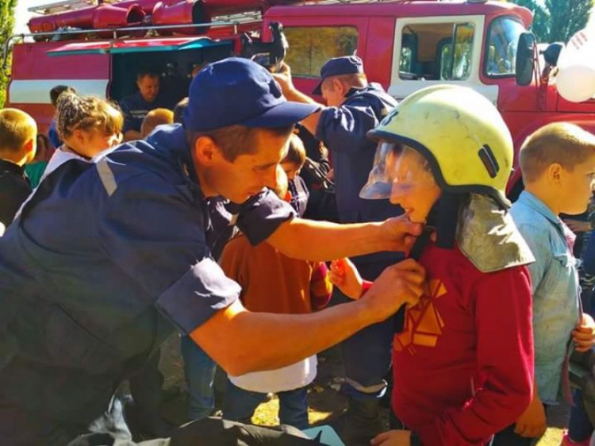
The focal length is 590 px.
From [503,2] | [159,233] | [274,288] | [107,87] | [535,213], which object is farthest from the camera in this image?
[107,87]

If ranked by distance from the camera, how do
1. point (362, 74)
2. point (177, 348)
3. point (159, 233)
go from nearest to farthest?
point (159, 233), point (362, 74), point (177, 348)

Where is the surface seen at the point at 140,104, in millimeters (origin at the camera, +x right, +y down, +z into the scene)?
(-1665, -1254, 6238)

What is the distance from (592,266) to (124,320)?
272cm

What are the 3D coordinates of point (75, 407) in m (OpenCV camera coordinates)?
(-0.57, 0.47, 1.51)

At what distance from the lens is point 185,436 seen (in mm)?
1396

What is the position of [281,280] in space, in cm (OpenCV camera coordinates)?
(-7, 26, 271)

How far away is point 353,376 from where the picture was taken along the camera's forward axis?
316 cm

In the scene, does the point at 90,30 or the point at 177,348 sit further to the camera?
the point at 90,30

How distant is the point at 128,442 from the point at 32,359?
12.9 inches

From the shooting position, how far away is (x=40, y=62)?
7070mm

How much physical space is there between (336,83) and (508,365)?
2.31 meters

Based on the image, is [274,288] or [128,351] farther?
[274,288]

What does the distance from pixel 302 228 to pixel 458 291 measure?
685 mm

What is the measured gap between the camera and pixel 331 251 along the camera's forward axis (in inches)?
81.7

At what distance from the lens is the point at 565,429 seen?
10.8 ft

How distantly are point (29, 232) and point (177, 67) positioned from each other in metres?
6.06

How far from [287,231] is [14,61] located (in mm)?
6679

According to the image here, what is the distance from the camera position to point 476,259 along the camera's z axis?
1.51 meters

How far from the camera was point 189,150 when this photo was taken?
1.57 m

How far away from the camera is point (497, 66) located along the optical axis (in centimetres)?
511

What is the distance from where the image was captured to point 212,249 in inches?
93.3

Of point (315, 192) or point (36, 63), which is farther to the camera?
point (36, 63)
